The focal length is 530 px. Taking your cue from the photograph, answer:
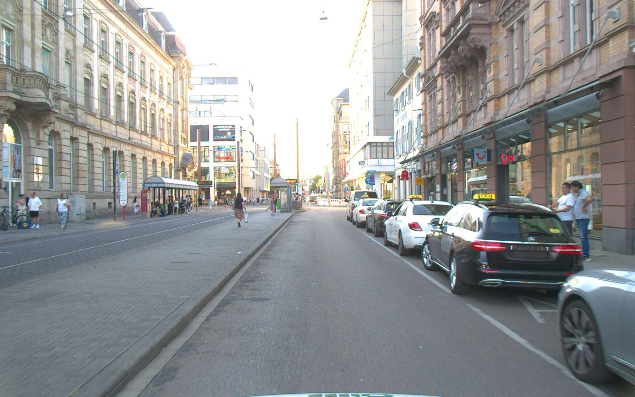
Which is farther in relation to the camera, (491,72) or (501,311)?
(491,72)

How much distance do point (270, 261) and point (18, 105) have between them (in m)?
21.9

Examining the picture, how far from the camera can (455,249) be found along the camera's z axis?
9121mm

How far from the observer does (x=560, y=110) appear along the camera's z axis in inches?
611

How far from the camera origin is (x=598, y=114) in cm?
1390

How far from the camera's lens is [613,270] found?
456cm

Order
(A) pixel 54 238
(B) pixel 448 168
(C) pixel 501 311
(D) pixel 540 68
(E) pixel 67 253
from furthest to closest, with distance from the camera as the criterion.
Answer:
(B) pixel 448 168, (A) pixel 54 238, (D) pixel 540 68, (E) pixel 67 253, (C) pixel 501 311

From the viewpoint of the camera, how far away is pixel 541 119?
1666 centimetres

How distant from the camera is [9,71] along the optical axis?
26503mm

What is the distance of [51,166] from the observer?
1333 inches

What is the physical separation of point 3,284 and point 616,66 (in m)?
13.6

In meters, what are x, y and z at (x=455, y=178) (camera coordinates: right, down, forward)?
(6.97, -0.86, 28.04)

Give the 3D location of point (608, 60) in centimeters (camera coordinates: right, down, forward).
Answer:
(716, -323, 1339)

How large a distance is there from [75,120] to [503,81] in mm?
29216

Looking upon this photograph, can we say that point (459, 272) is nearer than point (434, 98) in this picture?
Yes

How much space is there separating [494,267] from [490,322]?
3.14 ft

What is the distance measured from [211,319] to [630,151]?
1028 centimetres

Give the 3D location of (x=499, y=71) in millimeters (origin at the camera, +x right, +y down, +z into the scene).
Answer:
(6906, -4595, 20884)

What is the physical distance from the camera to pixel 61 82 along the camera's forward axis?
34.3 m

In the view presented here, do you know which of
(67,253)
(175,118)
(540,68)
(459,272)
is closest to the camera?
(459,272)

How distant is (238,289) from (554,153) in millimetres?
11114

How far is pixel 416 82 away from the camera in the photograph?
3701 cm
